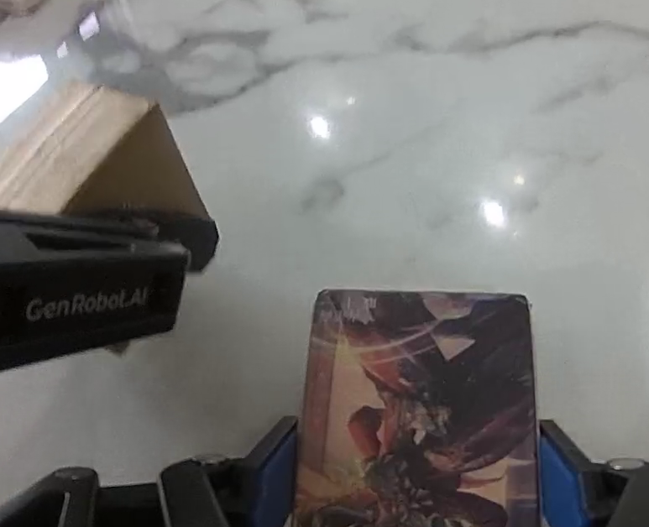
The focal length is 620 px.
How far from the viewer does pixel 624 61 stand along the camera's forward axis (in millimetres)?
284

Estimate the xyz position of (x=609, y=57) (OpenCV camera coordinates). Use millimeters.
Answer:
(143, -108, 287)

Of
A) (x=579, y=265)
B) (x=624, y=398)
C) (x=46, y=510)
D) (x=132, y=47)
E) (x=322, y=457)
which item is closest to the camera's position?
(x=46, y=510)

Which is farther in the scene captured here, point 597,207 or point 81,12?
point 81,12

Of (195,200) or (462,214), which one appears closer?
(195,200)

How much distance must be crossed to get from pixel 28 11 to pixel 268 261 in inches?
11.54

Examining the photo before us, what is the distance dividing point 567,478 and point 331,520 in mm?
48

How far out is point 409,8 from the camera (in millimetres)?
322

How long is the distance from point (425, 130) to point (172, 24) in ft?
0.560

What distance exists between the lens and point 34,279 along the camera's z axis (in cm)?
9.9

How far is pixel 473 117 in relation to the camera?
268 millimetres

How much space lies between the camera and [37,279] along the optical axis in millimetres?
100

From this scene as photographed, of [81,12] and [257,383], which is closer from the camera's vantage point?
[257,383]

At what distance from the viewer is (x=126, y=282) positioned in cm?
12.3

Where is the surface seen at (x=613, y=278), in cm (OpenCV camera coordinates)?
(10.5, 0.5, 21.5)

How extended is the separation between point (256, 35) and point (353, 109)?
0.084 meters

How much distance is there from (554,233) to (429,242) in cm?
4.8

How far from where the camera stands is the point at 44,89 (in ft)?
1.051

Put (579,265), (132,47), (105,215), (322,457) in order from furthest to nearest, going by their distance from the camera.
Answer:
(132,47), (579,265), (105,215), (322,457)

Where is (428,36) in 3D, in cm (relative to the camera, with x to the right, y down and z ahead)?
(5.1, -11.7, 30.6)

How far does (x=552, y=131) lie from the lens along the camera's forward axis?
0.259 metres

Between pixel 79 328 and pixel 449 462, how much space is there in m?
0.078

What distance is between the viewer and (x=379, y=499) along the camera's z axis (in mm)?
122
